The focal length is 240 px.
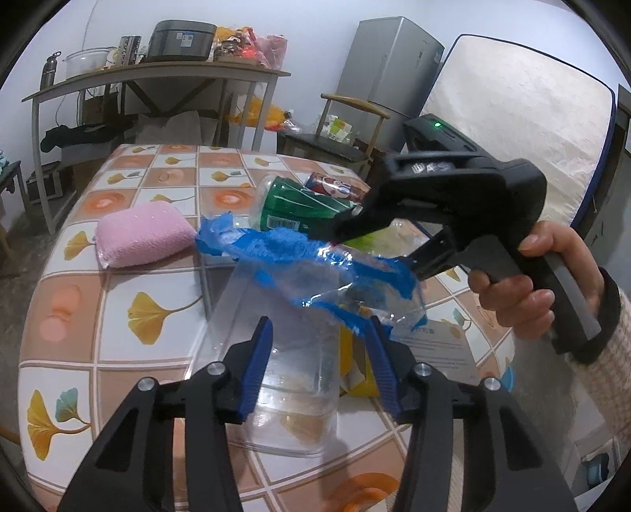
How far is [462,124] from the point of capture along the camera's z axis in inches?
50.88

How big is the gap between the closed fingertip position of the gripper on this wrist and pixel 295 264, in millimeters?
44

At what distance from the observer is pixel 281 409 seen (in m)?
0.147

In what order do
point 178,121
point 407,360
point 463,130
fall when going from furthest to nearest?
point 463,130
point 178,121
point 407,360

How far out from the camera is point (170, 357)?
5.78 inches

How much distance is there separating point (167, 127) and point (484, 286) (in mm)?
1522

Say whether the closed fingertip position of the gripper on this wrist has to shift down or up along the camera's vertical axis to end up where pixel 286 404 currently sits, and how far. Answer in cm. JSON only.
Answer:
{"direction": "down", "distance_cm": 6.4}

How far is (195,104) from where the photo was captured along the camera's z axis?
4.174 ft

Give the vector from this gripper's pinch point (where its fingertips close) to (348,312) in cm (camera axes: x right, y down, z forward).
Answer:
(1.9, -0.7, 1.0)

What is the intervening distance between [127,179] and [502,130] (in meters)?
1.849

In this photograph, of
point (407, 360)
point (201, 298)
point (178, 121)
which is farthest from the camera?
point (178, 121)

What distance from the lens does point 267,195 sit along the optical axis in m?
0.248

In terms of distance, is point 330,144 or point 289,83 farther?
point 289,83

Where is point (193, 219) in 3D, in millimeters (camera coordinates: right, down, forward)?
(-156, -58, 279)

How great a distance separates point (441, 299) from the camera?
29.6 centimetres

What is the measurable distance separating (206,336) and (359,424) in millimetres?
135

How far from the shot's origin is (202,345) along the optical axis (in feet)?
0.540

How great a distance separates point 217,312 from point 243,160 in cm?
42.3

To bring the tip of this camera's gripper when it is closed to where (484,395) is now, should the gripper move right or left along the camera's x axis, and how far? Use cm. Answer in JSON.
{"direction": "right", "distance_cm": 5.5}

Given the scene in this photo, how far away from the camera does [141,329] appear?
15.2 cm

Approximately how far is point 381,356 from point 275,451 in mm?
104

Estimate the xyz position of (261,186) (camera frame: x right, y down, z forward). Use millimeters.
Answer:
(-61, -88, 257)

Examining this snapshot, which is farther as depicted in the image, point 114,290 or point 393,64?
point 393,64

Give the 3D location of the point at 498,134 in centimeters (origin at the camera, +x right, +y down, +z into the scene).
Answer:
(118.5, -85.1, 107.6)

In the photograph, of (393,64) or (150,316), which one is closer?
(150,316)

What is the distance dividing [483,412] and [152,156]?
2.029ft

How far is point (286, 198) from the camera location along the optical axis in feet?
0.818
